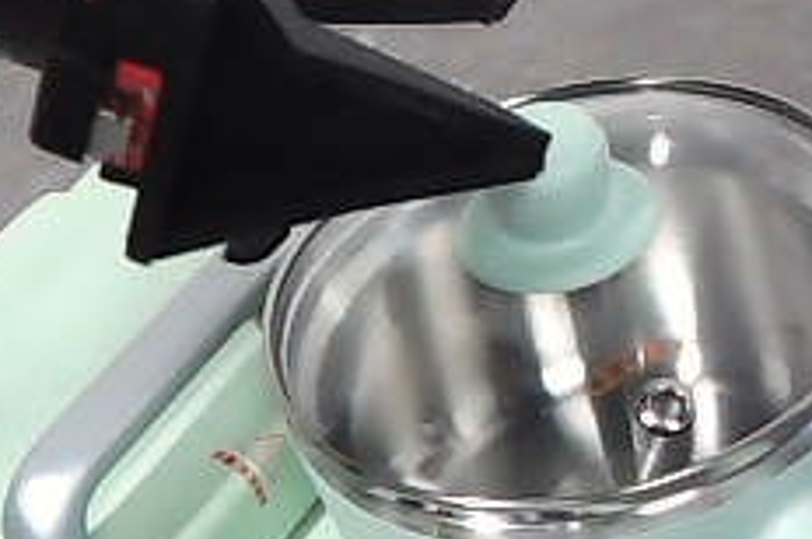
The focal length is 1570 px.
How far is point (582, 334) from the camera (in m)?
0.37
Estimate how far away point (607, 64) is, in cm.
70.0
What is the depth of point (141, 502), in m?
0.43
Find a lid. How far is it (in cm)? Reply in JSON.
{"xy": [663, 246], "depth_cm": 37.7}
